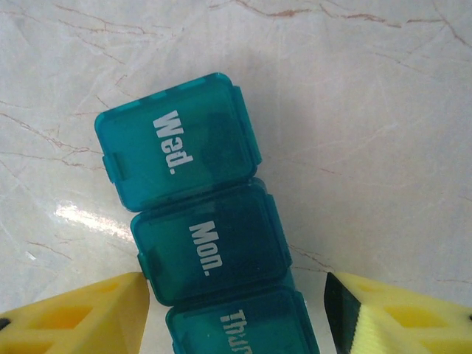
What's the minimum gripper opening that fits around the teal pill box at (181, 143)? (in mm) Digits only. 29
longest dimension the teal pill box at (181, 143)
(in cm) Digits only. 4.1
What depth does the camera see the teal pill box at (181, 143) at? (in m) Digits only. 0.077
